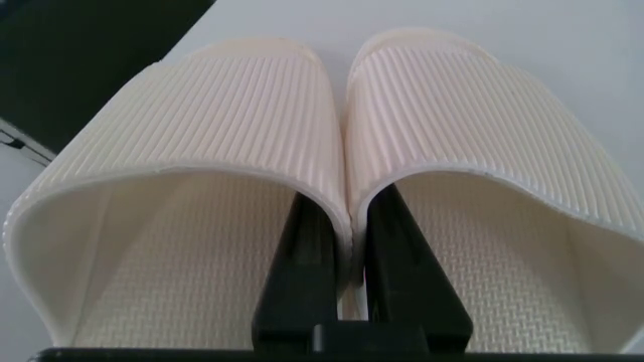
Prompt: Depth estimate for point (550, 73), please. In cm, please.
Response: I'd estimate 25.2 centimeters.

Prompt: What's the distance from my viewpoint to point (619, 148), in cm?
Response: I'd estimate 21.7 centimeters.

